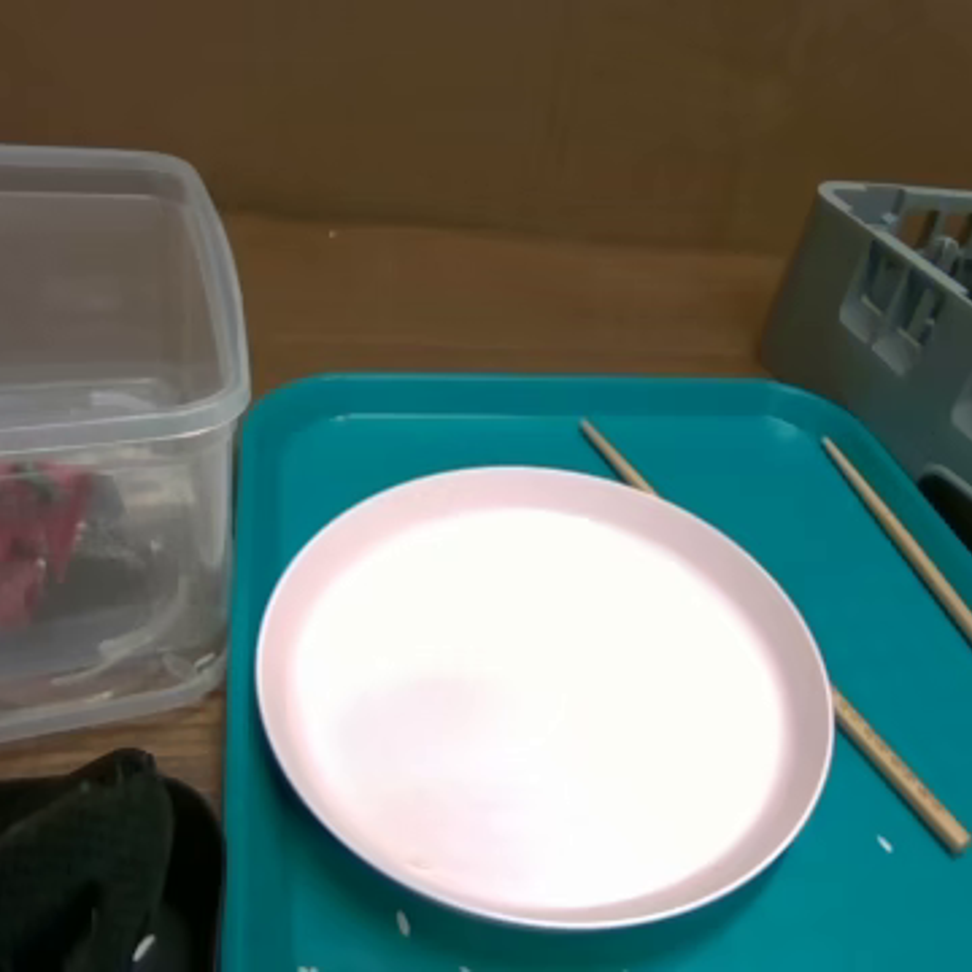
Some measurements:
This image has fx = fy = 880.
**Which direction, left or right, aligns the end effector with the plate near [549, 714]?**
left

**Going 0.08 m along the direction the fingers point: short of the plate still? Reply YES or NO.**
YES

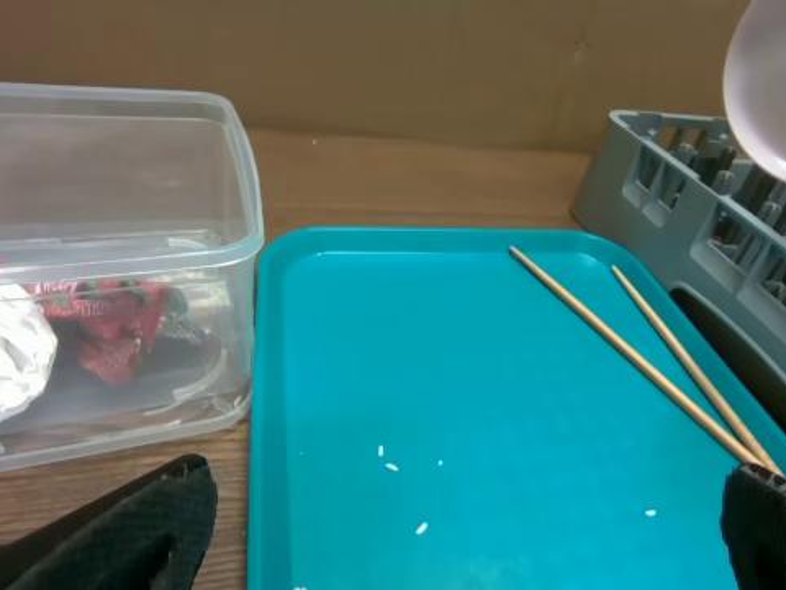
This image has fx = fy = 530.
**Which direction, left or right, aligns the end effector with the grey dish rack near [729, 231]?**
right

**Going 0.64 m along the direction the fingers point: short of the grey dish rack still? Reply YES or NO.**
NO

